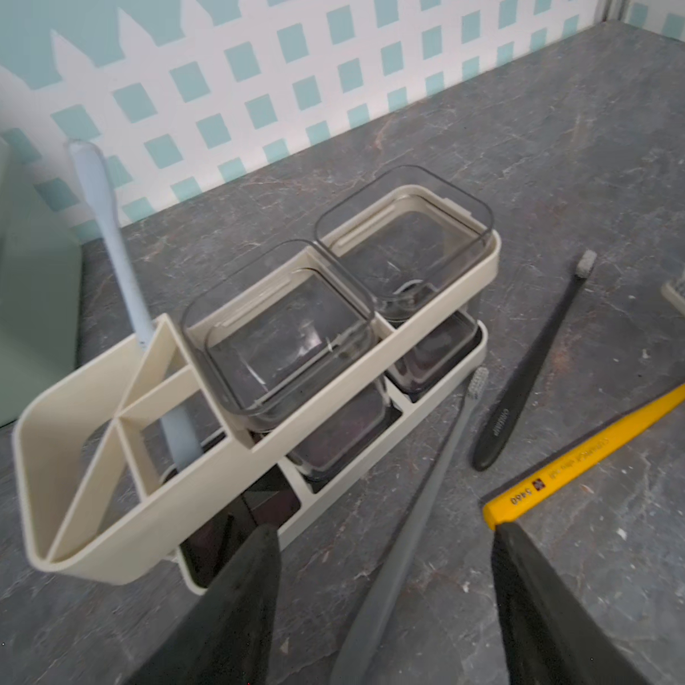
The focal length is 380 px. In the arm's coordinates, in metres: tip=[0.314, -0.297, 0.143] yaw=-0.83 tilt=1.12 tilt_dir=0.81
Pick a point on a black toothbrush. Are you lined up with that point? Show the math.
Black toothbrush: at (501, 422)
Spot straight below the gripper: (420, 598)
Offset right in the picture ≈ 0.056 m
Offset up in the picture ≈ 0.085 m
Picture right, in the arm's axes = (cos(yaw), sin(yaw)) = (cos(-0.83), sin(-0.83)) = (0.675, -0.738)
Picture up, in the arm's axes = (-sin(yaw), cos(yaw)) = (0.738, 0.675)
Move = offset right × picture right + offset up × picture up = 0.056 × (0.675, -0.738) + 0.085 × (0.738, 0.675) = (0.101, 0.016) m
New position = tip + move = (0.314, -0.297) + (0.101, 0.016) = (0.415, -0.281) m
Distance to move = √(0.101² + 0.016²) = 0.102 m
Lined up (within 0.02 m)? 0.102 ≥ 0.02, so no
